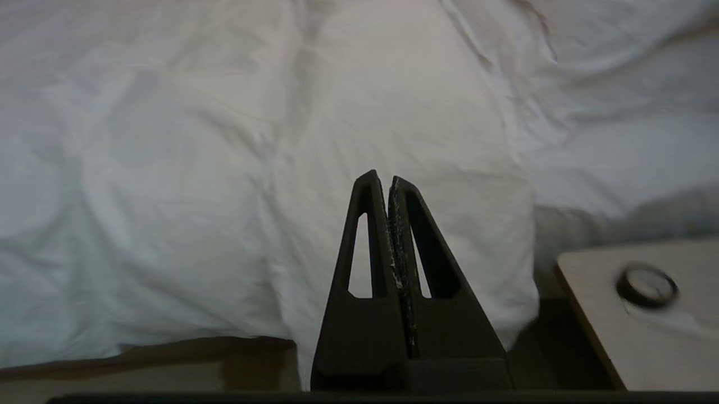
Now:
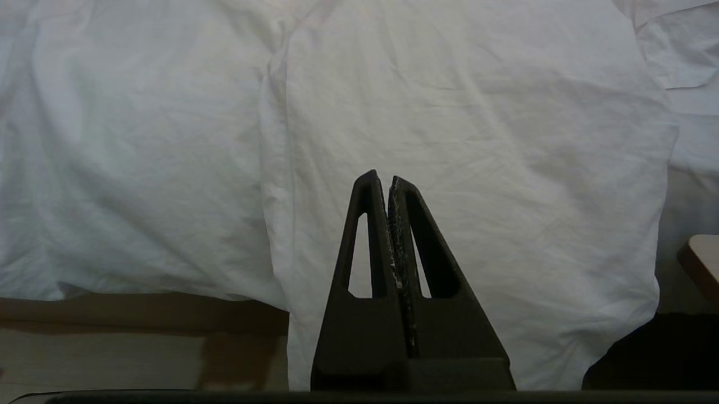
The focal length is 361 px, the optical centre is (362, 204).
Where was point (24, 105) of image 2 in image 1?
[80, 221]
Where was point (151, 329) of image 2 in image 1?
[173, 361]
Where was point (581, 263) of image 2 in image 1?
[483, 288]
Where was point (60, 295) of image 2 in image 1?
[116, 352]
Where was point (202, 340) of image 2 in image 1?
[220, 363]
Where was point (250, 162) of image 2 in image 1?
[255, 245]
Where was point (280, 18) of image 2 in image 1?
[260, 130]
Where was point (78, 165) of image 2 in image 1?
[129, 262]
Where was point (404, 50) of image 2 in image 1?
[352, 163]
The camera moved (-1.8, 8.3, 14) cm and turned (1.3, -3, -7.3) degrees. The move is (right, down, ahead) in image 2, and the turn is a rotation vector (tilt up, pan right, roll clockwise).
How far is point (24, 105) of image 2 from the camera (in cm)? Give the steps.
In image 1: (80, 221)
Lens distortion: small
Corrected for the turn = (80, 221) rotated by (-1.3, 3, 7.3) degrees = (109, 195)
Shift in y = 195 - 105 = 90 px
Pixels from centre = 195 - 204 = -9 px
Depth = (focal length * move down - pixels from centre * move ahead) / shift = (361 * 8.3 - (-9) * 14) / 90 = (2996.3 - (-126)) / 90 = 3122.3 / 90 = 34.7 cm
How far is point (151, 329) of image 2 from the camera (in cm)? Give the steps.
In image 1: (173, 361)
Lens distortion: small
Corrected for the turn = (173, 361) rotated by (-1.3, 3, 7.3) degrees = (176, 343)
Shift in x = 176 - 151 = 25 px
Pixels from centre = 176 - 362 = -186 px
Depth = (focal length * move right - pixels from centre * move ahead) / shift = (361 * (-1.8) - (-186) * 14) / 25 = (-649.8 - (-2604)) / 25 = 1954.2 / 25 = 78.2 cm
